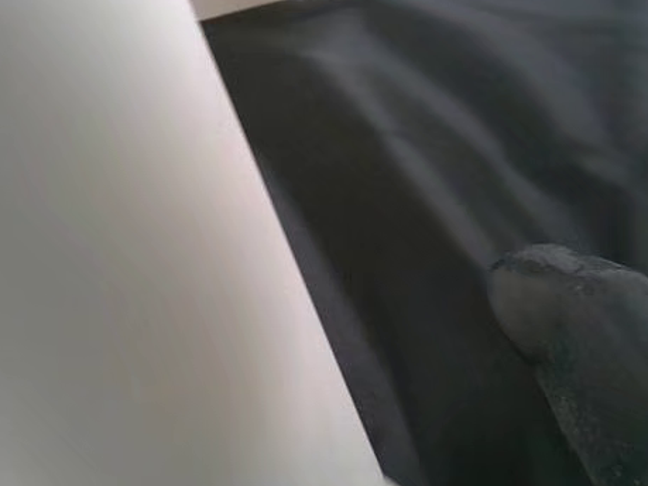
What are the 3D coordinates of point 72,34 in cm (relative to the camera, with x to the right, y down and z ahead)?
(-2.9, -2.4, 6.4)

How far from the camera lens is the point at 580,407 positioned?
73 mm

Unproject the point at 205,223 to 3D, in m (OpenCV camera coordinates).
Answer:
(-0.015, -0.002, 0.070)

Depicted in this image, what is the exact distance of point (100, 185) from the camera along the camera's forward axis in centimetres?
6.5

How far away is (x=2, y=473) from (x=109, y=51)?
0.055 meters

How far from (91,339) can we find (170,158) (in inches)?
0.95

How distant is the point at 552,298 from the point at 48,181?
69 millimetres

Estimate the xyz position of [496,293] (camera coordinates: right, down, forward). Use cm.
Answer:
(3.0, 0.9, 10.1)

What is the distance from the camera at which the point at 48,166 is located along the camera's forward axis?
2.52 inches

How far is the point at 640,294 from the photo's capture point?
77mm

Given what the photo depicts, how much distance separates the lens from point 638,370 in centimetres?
6.9

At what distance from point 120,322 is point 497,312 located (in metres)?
0.064

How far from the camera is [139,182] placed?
6.6 cm

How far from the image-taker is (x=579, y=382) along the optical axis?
2.92 inches

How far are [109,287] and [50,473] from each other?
0.027m

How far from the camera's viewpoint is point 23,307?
6.6 centimetres

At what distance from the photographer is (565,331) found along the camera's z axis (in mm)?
79
